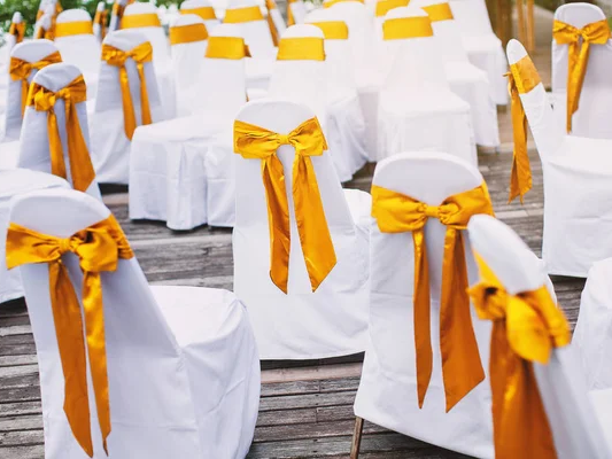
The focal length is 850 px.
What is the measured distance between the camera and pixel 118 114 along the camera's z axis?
5.36 meters

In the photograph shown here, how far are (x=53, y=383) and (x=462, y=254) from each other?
1164 mm

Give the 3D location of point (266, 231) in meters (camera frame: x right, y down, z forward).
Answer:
(-0.14, 0.01, 3.11)

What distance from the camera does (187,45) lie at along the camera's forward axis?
5491mm

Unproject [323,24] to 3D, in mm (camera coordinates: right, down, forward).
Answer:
(111, -1316, 5480)

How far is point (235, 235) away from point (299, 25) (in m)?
1.82

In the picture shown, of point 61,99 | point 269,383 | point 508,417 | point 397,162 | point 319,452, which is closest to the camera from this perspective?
point 508,417

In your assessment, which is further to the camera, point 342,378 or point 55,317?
point 342,378

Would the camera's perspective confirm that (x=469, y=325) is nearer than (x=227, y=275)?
Yes

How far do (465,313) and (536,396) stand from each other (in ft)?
1.97

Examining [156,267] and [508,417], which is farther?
[156,267]

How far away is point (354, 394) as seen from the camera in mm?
2978

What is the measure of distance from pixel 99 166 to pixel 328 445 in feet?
11.2

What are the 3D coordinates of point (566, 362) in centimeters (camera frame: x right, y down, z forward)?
(45, 23, 146)

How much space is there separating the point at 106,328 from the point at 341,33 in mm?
3602

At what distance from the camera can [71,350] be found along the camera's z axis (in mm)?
2193

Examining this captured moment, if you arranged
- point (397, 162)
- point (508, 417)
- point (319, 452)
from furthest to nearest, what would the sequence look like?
point (319, 452), point (397, 162), point (508, 417)

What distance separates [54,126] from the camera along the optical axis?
4035 millimetres

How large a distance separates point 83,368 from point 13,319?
5.95 feet

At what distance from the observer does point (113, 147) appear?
5.50 meters

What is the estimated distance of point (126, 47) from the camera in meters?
5.02

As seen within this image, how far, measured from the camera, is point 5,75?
6938mm

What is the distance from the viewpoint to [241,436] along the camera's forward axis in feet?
8.35
